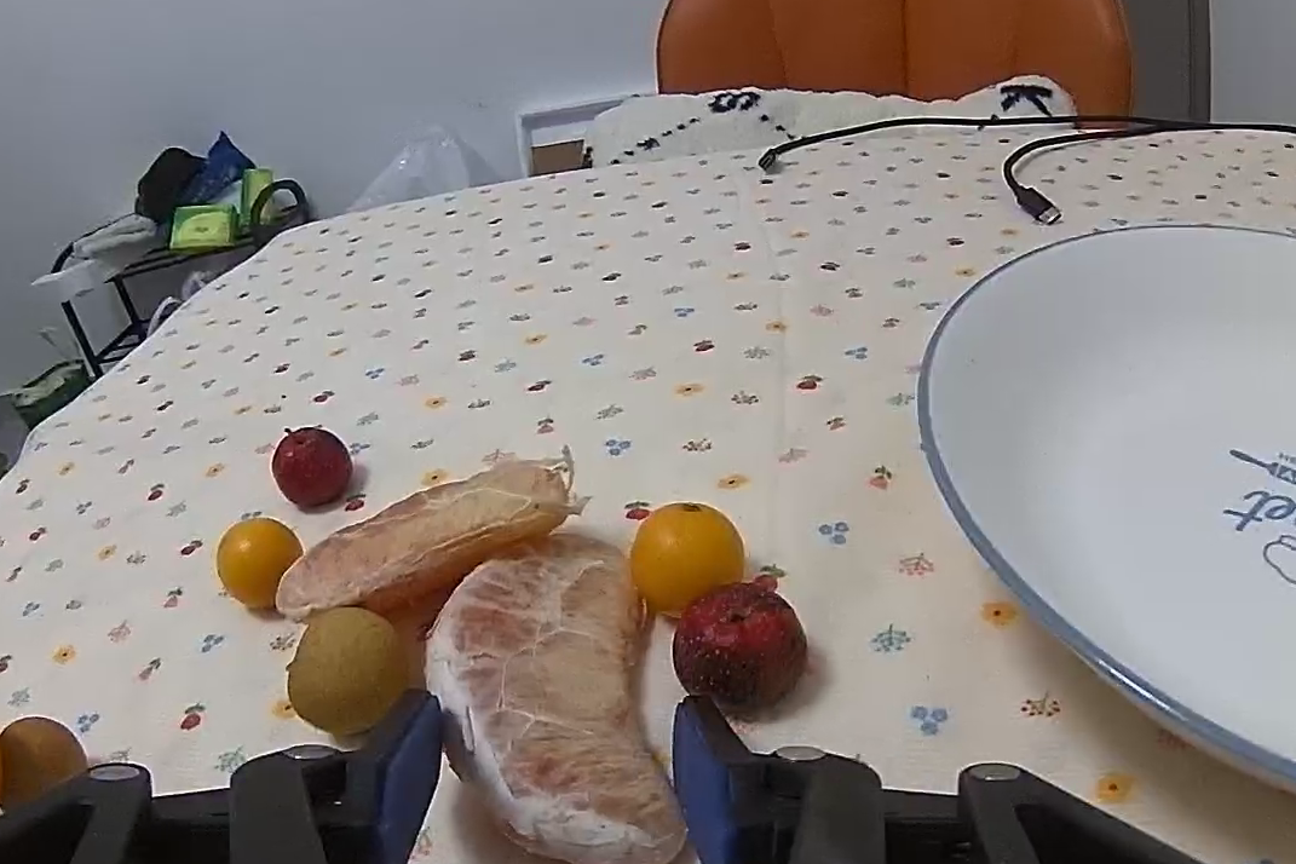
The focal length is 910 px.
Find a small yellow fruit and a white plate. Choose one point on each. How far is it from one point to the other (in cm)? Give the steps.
Small yellow fruit: pixel (687, 547), depth ≈ 19.0 cm
White plate: pixel (1225, 455), depth ≈ 19.0 cm
Difference in the image plane ≈ 14.8 cm
Depth difference = 19.0 − 19.0 = 0.0 cm
Straight-line distance = √(difference in the image plane² + depth difference²) = √(14.8² + 0.0²) = 14.8 cm
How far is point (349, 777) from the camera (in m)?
0.103
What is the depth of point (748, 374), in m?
0.280
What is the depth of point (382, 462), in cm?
28.7
